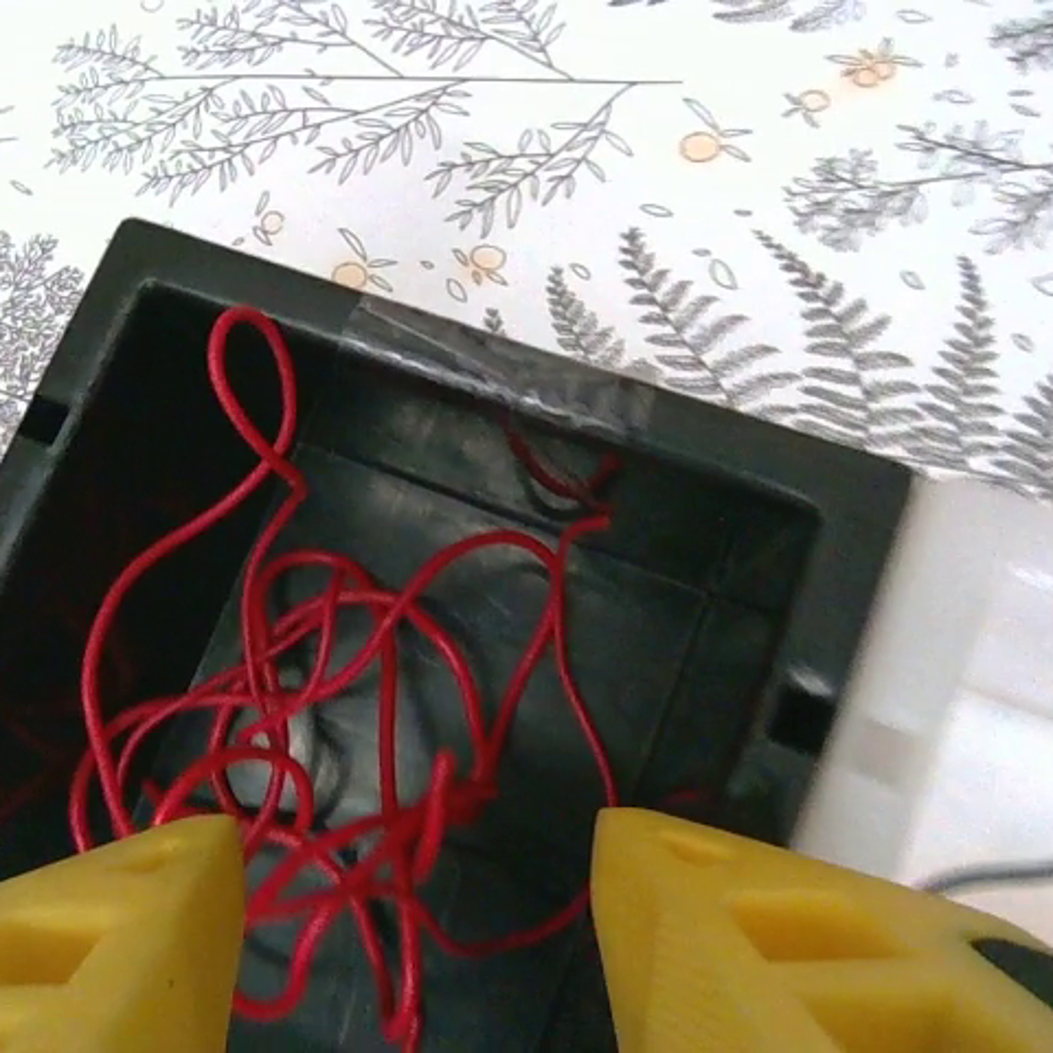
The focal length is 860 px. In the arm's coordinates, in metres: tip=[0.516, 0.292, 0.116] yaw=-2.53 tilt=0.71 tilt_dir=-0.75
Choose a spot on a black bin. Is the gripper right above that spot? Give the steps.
Black bin: pixel (799, 536)
Where the gripper would land: (488, 804)
Error right in the picture ≈ 0.047 m
Error up in the picture ≈ 0.036 m
Picture right, in the arm's axes = (cos(yaw), sin(yaw)) = (cos(-2.53), sin(-2.53)) = (-0.819, -0.574)
Picture up, in the arm's axes = (-sin(yaw), cos(yaw)) = (0.574, -0.819)
Move = error right × picture right + error up × picture up = 0.047 × (-0.819, -0.574) + 0.036 × (0.574, -0.819) = (-0.018, -0.056) m
Target = tip + move = (0.516, 0.292) + (-0.018, -0.056) = (0.498, 0.236) m
Distance to move = √((-0.018)² + (-0.056)²) = 0.059 m
Lined up (within 0.02 m)? 0.059 ≥ 0.02, so no
